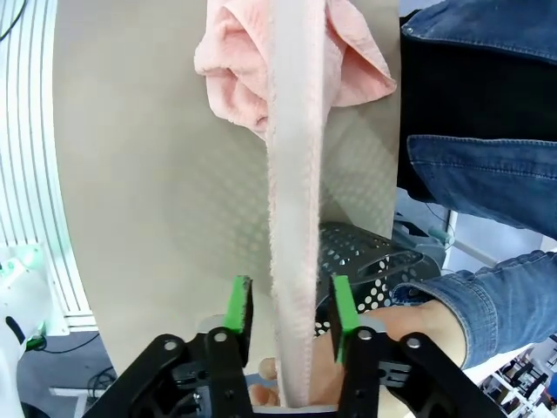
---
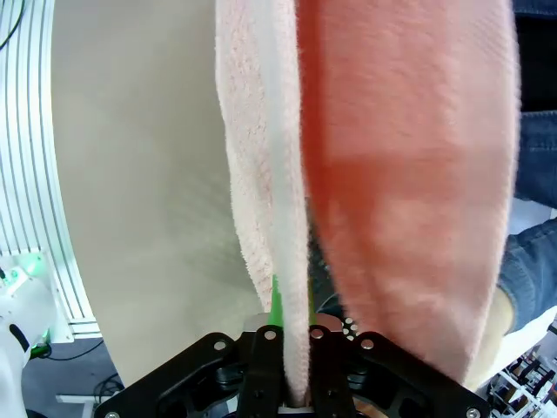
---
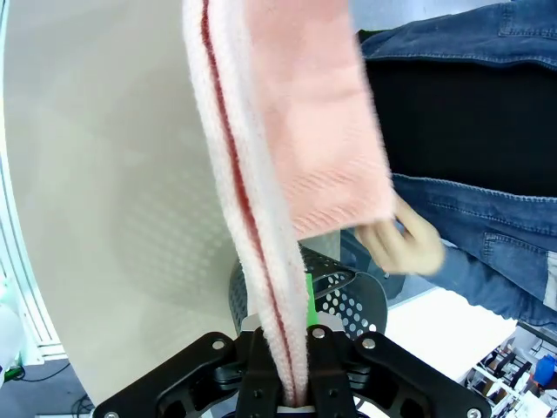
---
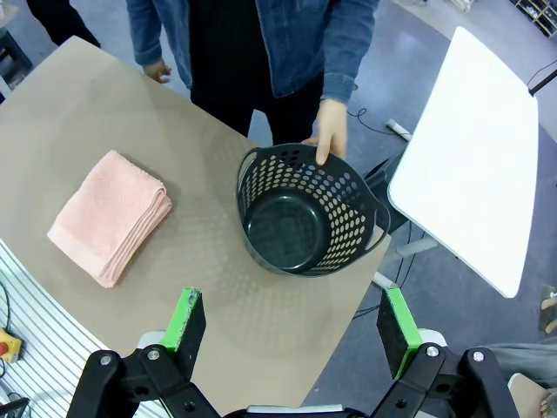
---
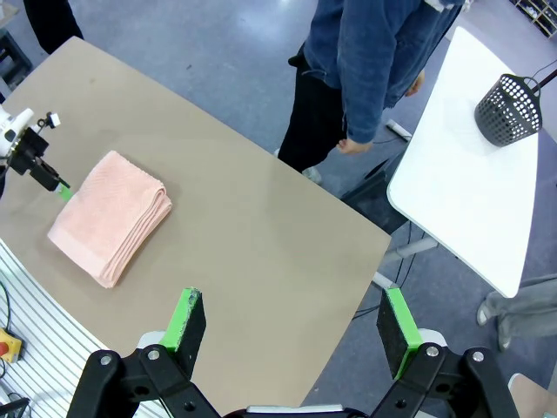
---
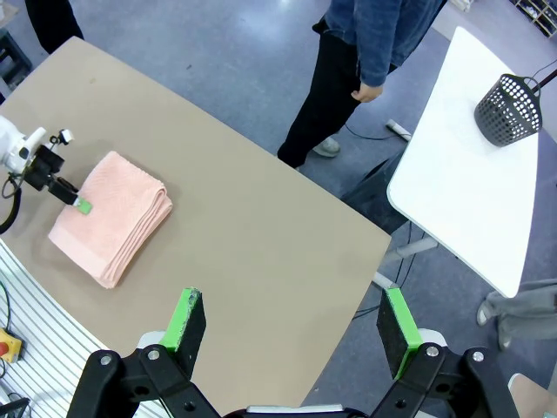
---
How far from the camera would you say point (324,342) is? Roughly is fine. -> ~27 inches
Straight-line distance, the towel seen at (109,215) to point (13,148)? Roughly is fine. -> ~10 inches
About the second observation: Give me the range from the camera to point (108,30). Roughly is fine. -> ~15 inches
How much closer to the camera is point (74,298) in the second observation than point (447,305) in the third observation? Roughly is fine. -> 12 inches
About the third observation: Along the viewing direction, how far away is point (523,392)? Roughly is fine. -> ~87 inches
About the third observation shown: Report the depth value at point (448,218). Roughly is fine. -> ~16 inches
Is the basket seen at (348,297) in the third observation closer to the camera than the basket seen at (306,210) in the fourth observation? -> yep
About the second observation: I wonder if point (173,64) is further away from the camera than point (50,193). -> nope
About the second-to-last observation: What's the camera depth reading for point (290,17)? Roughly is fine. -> ~86 inches
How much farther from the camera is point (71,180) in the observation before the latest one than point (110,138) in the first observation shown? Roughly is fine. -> 10 inches
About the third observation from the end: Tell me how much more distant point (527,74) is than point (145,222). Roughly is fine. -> ~65 inches
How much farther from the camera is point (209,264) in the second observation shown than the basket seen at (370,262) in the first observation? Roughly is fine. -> 7 inches
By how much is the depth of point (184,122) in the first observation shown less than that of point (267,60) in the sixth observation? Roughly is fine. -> 61 inches
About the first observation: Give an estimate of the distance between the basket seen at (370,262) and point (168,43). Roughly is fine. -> ~16 inches
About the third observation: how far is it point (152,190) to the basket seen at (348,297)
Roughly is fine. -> ~15 inches
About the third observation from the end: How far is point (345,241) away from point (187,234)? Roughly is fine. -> ~14 inches
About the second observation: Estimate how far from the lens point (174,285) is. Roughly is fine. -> ~20 inches
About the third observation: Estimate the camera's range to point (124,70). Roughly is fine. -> ~16 inches
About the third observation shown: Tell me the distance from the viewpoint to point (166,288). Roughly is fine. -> ~21 inches
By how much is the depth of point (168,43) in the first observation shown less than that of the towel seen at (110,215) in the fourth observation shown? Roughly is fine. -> 8 inches
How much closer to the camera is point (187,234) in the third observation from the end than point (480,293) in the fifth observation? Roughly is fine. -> 43 inches
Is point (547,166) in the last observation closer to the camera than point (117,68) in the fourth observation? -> nope
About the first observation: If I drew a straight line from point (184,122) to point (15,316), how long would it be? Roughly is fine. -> ~19 inches
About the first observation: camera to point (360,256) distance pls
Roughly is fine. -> ~15 inches
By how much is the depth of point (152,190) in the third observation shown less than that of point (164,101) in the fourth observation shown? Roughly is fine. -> 11 inches
